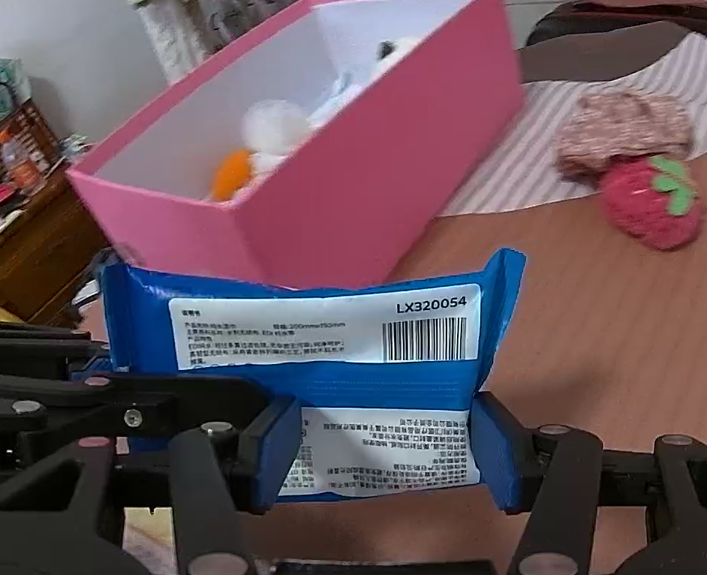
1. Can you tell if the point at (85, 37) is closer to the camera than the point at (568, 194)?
No.
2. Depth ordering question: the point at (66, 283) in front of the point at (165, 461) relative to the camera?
No.
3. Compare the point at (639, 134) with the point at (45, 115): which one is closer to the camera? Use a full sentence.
When the point at (639, 134) and the point at (45, 115) are compared by distance to the camera, the closer is the point at (639, 134).
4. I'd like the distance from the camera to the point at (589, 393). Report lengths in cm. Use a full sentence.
Seen from the camera, the point at (589, 393) lies at a depth of 23.8 cm.
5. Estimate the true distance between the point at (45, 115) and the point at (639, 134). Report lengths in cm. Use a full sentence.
The straight-line distance between the point at (45, 115) and the point at (639, 134) is 161.0 cm.
